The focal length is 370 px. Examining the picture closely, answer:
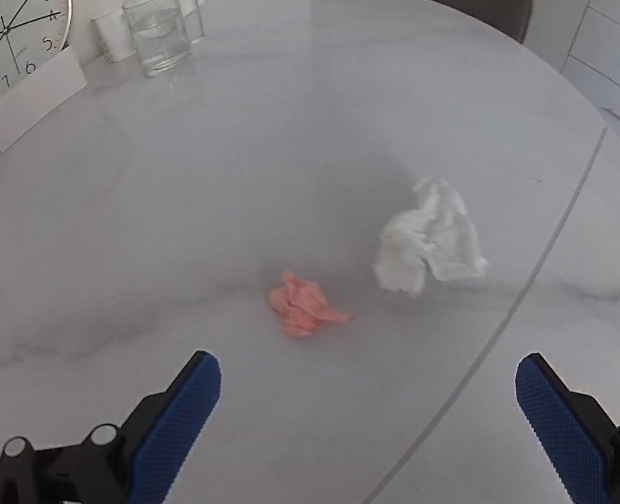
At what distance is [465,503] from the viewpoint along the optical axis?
18.2 cm

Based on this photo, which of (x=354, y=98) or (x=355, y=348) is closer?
(x=355, y=348)

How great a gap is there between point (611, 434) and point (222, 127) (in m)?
0.411

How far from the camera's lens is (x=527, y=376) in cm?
9.4

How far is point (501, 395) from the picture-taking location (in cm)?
21.7

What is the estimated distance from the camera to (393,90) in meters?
0.403

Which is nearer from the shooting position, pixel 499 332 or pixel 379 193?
pixel 499 332

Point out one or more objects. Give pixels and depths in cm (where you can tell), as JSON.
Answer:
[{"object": "small crumpled pink scrap", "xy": [303, 305], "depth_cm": 24.3}, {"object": "round clock", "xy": [8, 28]}, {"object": "white card", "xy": [35, 102]}, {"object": "round white marble table", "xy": [315, 468], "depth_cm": 20.6}, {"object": "crumpled white tissue", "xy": [429, 239], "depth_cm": 26.4}]

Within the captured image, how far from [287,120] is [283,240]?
0.157 metres

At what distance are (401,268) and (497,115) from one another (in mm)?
265

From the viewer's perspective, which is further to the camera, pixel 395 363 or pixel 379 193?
pixel 379 193

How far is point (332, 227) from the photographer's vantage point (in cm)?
30.2

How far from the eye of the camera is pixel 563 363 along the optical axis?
0.728 ft

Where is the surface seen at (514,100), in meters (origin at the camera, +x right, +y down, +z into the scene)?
(0.257, -0.201, 0.392)

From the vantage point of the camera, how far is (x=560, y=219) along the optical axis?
29.0 cm

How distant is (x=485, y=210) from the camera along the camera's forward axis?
30.1 centimetres

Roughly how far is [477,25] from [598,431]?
2.248ft

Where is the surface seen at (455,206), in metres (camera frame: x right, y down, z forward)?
(0.117, -0.037, 0.278)
